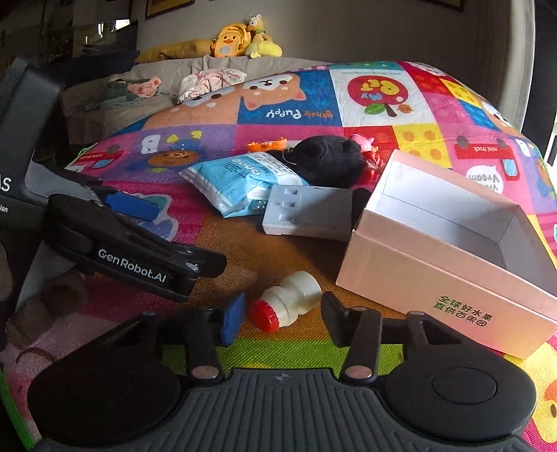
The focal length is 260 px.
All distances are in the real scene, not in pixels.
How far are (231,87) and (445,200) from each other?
0.475 metres

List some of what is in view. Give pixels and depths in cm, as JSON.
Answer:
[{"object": "play mat", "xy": [313, 261], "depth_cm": 21.5}]

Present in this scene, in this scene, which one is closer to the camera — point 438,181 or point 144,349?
point 144,349

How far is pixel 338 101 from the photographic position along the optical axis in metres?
0.466

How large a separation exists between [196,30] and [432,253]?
2100mm

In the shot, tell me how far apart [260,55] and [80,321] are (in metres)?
1.443

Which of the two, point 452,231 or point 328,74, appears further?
point 328,74

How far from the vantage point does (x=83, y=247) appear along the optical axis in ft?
0.286

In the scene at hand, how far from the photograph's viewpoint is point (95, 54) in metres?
1.455

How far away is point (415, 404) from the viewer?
4.1cm

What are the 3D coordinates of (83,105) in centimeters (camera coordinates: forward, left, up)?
(128.4, 144.1, 93.8)

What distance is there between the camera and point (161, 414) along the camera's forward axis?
39mm

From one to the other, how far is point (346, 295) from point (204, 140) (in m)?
0.360

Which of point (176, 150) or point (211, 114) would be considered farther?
point (211, 114)

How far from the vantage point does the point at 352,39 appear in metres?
1.024

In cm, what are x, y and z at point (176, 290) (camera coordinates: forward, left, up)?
(11.4, 5.0, -2.6)

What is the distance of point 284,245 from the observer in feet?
0.747

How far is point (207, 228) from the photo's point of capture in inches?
9.30
